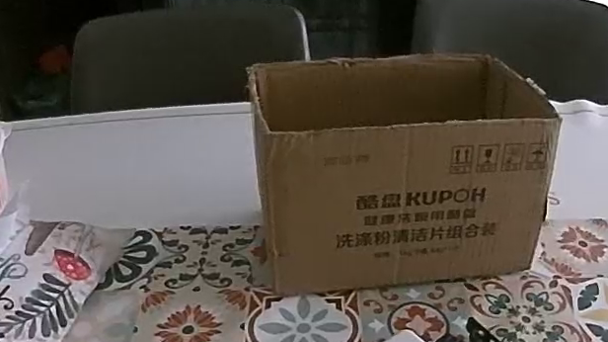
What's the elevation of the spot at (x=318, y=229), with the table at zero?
0.070 metres.
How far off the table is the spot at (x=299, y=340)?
0.000 metres.
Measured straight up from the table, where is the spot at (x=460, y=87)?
0.120 metres.
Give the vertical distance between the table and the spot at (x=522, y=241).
0.039 metres.
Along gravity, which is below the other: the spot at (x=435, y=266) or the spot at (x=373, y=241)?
The spot at (x=435, y=266).
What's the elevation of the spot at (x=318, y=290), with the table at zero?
0.000 metres.
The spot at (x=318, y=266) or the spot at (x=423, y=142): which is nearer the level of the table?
The spot at (x=318, y=266).
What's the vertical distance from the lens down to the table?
0.346 metres.
